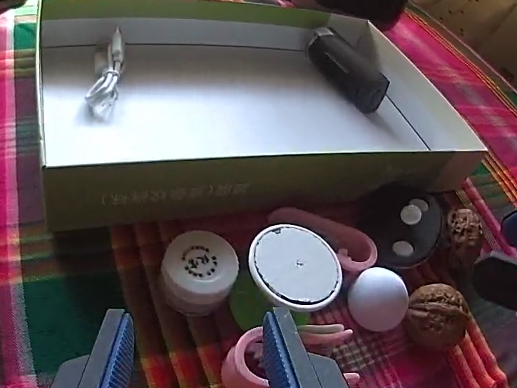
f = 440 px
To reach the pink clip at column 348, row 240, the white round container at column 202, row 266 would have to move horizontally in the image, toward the right.
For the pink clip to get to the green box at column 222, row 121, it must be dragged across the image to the left.
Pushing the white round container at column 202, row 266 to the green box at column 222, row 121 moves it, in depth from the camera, farther
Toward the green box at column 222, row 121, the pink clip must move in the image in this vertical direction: up.
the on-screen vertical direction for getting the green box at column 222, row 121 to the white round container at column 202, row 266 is down
